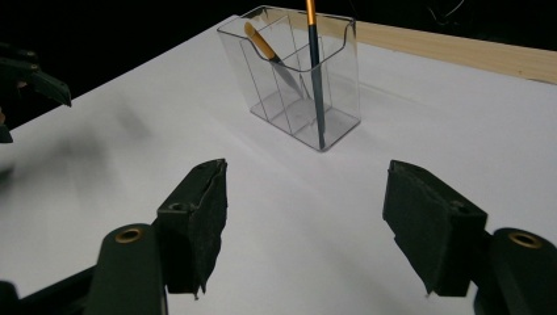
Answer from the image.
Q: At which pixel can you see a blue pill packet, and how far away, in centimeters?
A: This image doesn't seem to have a blue pill packet in it.
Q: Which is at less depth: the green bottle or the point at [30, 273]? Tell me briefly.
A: I don't see a green bottle.
Q: Answer this for the image: the holder closer to the camera than the point at [390, 274]? Return a boolean.
A: False
Q: What distance is there between the point at [330, 292] and the point at [29, 142]? Tell me briefly.
A: Somewhere around 51.3cm.
Q: Range to the point at [443, 25]? Tell me briefly.
A: The camera is 138.7cm from the point at [443, 25].
